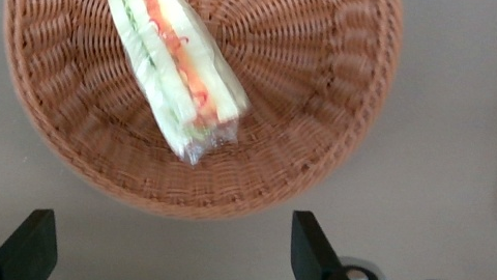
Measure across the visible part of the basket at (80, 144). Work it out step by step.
True span ~ 28.8 cm
Opposite edges: (4, 25), (401, 25)
Span in pixels = 401 - 4 = 397 px
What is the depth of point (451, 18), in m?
0.347
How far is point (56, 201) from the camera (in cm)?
39.4
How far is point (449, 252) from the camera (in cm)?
41.6
